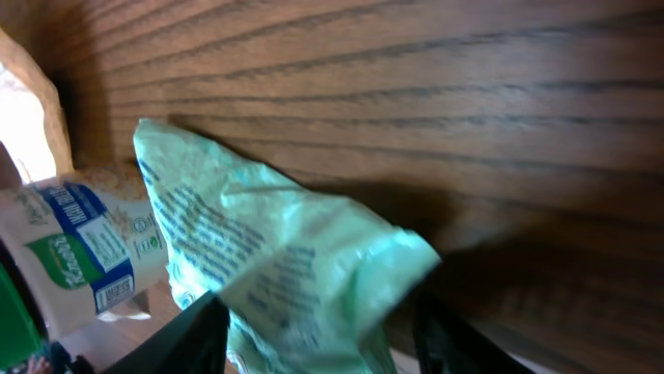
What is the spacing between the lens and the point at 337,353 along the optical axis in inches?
3.17

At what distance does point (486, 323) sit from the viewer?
3.40 inches

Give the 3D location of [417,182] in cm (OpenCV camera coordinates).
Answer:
(2.2, -0.1, 8.4)

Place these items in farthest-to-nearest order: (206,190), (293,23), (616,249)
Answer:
(206,190) → (293,23) → (616,249)

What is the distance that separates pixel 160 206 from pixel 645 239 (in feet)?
0.419

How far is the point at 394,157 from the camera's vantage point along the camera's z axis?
85 millimetres

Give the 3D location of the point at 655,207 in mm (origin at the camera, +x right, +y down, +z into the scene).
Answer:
(58, 4, 59)

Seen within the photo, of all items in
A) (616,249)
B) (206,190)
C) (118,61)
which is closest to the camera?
(616,249)

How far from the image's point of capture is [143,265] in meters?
0.151

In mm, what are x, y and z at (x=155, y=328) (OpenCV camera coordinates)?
(-129, 106, 248)

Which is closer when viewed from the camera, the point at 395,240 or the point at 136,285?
the point at 395,240

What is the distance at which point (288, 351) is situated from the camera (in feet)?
0.276

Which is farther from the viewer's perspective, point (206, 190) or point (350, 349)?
point (206, 190)

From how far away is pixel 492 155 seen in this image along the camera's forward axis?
0.234 ft

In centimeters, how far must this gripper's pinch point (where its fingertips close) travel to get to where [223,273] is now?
3.2

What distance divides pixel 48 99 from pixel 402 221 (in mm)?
165

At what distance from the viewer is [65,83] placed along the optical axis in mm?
190

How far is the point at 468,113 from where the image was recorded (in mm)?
71

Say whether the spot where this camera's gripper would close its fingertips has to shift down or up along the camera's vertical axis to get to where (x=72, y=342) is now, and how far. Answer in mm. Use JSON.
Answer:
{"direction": "down", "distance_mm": 205}

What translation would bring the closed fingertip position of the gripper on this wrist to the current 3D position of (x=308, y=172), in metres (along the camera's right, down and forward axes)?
(-0.006, -0.039, 0.009)

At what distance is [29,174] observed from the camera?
18.9cm

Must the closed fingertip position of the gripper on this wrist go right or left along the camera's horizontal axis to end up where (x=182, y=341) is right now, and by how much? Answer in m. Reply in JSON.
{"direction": "left", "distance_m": 0.027}

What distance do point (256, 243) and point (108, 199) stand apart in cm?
9.1

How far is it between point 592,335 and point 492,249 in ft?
0.087

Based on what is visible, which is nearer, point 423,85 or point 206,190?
point 423,85

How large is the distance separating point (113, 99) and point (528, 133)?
176 millimetres

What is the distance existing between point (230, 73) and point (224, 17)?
16 mm
